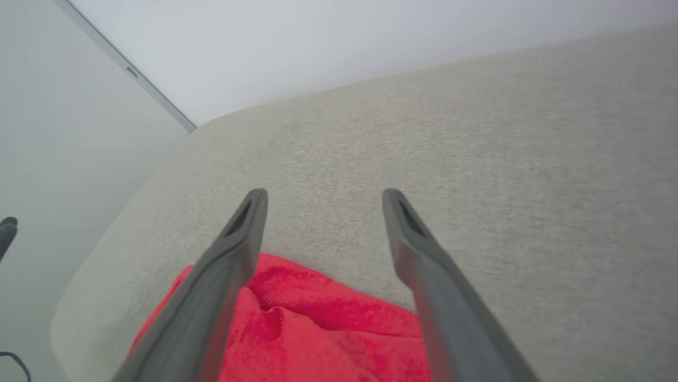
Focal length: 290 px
pixel 283,164 camera depth (inches) = 13.8
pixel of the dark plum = No dark plum in this image.
depth to the garment at 323,344 (inches) = 6.9
